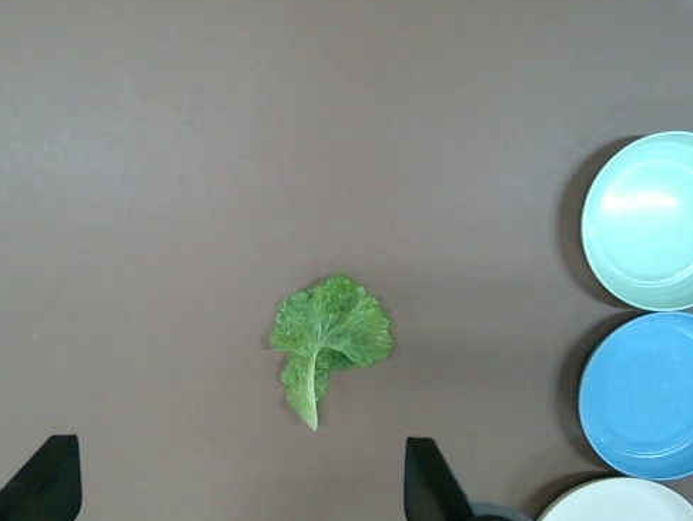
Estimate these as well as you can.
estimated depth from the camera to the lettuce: 0.608m
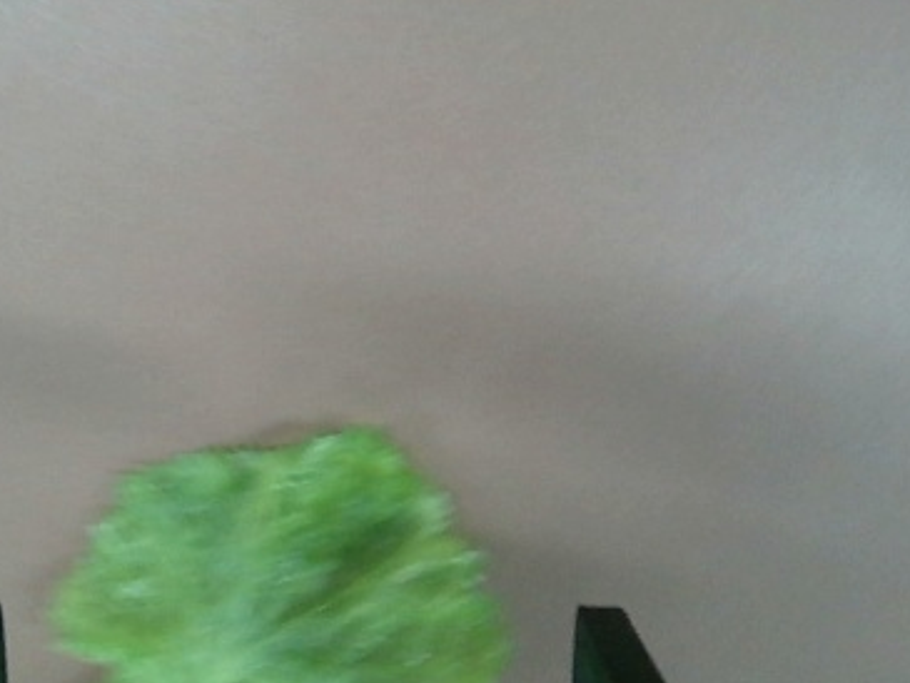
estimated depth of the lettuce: 0.277m
